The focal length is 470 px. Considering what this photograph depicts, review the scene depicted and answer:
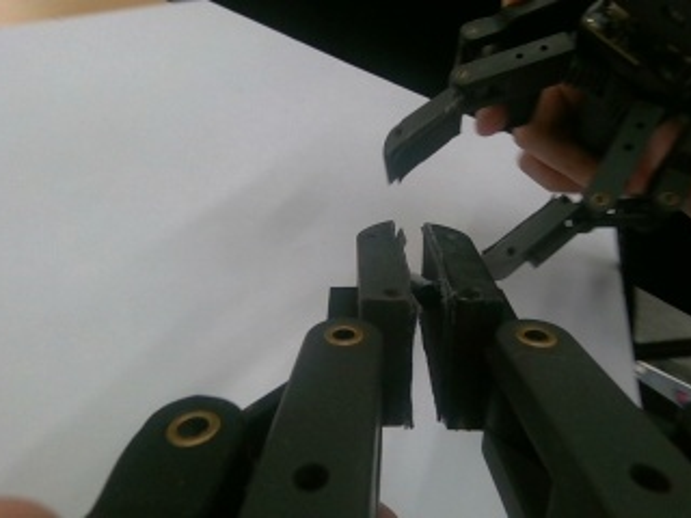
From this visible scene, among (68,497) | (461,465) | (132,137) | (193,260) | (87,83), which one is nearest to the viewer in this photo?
(68,497)

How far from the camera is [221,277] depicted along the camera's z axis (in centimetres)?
23.2

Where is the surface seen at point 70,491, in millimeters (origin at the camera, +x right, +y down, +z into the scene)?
(-85, 72, 148)

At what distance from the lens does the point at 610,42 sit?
0.577ft

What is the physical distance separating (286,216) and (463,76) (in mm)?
136

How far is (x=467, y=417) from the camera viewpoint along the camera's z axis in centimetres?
8.5

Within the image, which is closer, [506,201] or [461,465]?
[461,465]

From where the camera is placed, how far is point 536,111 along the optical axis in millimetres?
218

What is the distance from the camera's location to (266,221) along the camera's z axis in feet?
0.90

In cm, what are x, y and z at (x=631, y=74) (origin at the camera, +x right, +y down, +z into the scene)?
(10.9, -7.0, 17.3)

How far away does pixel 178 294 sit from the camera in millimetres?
217

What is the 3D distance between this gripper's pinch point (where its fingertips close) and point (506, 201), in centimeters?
28.6

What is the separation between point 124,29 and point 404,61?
0.55 meters

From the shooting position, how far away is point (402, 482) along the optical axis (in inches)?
7.07

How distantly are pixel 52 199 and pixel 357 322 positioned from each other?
222 millimetres

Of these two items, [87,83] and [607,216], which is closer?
[607,216]

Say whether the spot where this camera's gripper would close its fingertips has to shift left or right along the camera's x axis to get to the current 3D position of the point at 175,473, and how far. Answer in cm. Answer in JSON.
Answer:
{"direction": "left", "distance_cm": 3.3}

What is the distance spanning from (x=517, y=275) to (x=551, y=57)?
156 millimetres

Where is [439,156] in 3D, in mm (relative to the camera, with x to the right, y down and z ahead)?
(81, -88, 399)

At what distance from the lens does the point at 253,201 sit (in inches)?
11.21

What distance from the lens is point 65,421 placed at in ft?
0.53

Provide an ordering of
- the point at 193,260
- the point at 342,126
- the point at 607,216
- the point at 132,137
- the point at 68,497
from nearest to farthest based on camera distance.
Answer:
1. the point at 68,497
2. the point at 607,216
3. the point at 193,260
4. the point at 132,137
5. the point at 342,126

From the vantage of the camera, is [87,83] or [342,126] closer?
[87,83]

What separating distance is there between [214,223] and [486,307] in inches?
8.16

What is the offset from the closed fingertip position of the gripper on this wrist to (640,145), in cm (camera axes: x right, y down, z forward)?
(9.3, -4.3, 5.4)

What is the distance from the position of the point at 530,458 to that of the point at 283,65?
44.8 cm

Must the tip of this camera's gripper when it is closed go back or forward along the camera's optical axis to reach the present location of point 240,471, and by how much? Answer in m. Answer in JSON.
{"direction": "back", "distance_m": 0.052}
